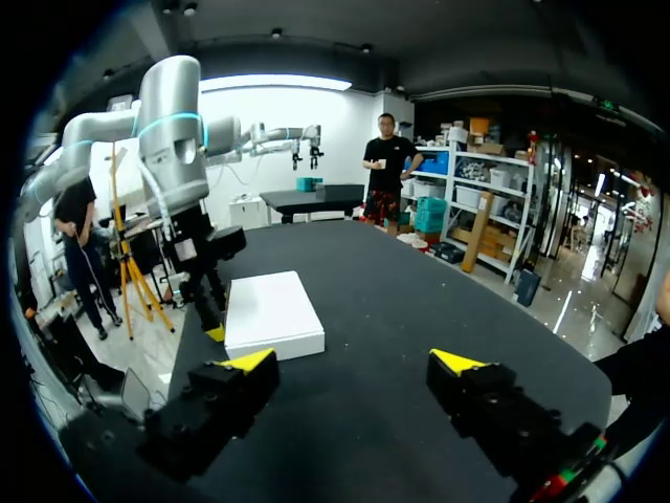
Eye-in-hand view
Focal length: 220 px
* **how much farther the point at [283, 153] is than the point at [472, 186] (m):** 0.51
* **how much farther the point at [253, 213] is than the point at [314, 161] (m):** 1.07
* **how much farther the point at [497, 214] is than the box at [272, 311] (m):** 1.80
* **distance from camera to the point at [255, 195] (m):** 2.98
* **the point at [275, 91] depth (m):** 2.43
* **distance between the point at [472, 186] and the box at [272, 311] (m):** 2.97
